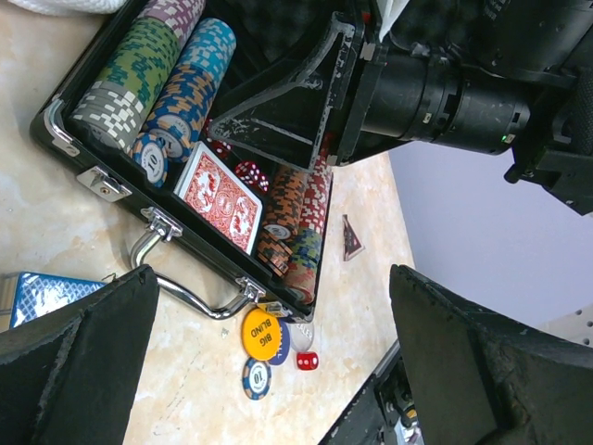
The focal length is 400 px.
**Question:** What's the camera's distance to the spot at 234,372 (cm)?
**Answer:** 35cm

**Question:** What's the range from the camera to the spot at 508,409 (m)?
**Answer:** 0.08m

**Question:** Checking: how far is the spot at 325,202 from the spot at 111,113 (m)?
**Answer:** 0.26m

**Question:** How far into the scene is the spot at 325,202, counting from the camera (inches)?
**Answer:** 18in

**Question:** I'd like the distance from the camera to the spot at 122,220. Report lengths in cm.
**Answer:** 28cm

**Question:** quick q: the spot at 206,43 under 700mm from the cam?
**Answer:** yes

